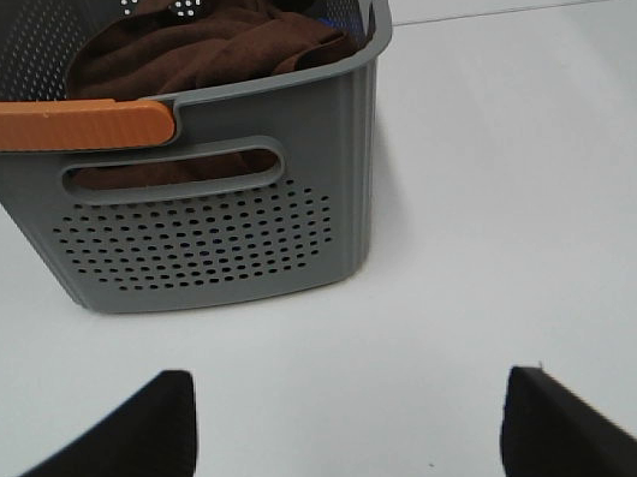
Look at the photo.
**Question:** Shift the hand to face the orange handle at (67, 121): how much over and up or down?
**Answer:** left: 5 inches and up: 1 inch

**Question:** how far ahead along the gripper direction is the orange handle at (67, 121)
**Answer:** 8 inches

